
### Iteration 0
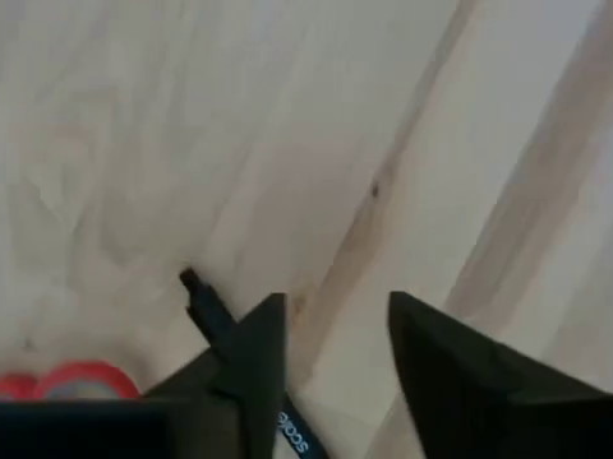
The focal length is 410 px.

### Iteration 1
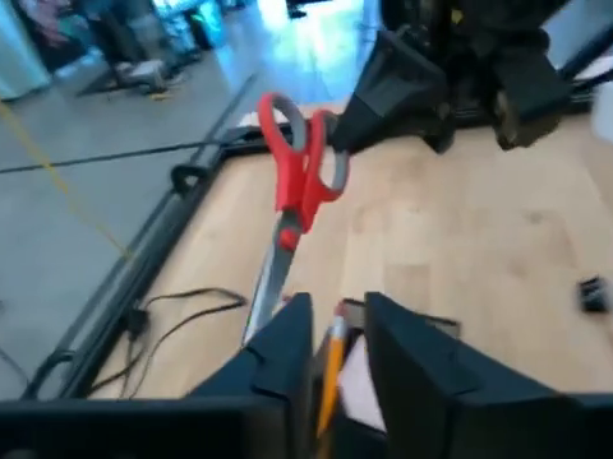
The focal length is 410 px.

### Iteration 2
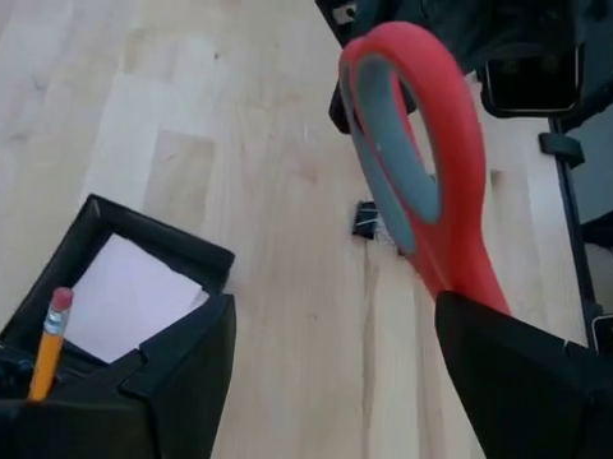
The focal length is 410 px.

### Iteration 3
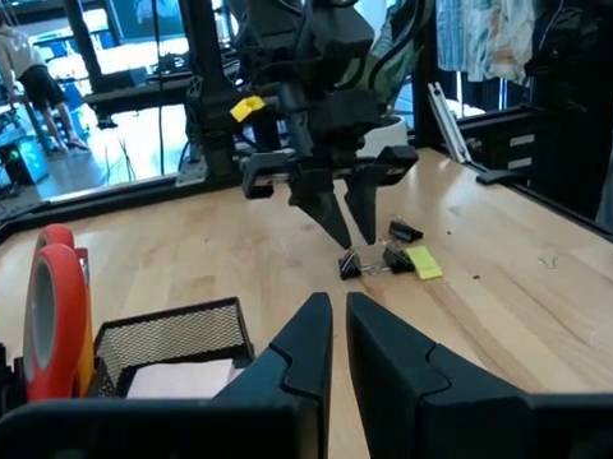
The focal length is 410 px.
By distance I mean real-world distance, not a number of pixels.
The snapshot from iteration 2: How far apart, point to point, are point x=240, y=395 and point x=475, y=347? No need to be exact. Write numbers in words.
nine inches
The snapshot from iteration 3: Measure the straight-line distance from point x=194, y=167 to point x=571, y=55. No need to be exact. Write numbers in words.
twenty-six inches
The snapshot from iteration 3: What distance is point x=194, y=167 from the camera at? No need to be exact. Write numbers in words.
twenty-nine inches
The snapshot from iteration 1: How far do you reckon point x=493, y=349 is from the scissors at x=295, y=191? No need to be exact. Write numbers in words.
ten inches
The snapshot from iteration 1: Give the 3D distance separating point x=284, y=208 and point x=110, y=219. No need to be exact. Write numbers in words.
ninety-two inches
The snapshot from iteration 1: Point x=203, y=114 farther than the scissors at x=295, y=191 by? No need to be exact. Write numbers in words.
one hundred fourteen inches
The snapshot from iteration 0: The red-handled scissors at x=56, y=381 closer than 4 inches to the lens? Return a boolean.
false
